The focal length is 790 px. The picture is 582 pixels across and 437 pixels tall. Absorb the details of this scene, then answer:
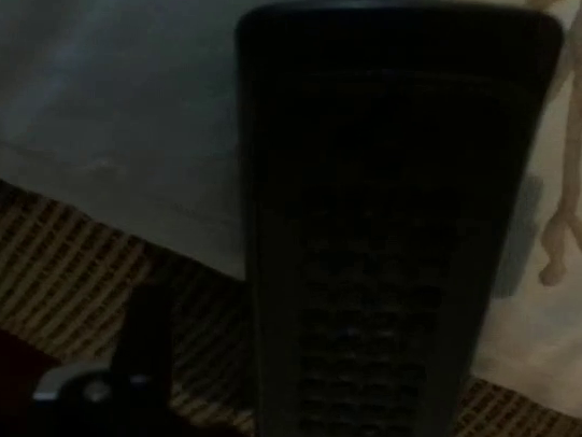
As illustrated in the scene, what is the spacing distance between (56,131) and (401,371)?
90mm

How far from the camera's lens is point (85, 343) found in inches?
10.34

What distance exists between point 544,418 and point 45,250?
0.16m

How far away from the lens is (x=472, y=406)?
24.5 cm

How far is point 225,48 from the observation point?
0.483 ft

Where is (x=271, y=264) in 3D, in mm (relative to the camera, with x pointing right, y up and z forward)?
(-4, -9, 158)

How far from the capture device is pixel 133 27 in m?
0.14

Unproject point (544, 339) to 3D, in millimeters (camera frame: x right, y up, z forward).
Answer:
(58, -28, 187)

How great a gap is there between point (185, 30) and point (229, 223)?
0.04m

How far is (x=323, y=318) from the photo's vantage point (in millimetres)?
166

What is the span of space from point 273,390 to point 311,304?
3.1 centimetres

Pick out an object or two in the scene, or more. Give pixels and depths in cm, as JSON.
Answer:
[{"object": "black remote", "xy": [379, 254], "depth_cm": 15.4}]

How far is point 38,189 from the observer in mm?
157

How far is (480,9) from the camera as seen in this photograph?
12.8 cm

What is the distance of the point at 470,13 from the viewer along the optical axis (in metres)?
0.13

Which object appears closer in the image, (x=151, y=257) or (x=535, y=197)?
(x=535, y=197)

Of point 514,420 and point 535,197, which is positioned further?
point 514,420
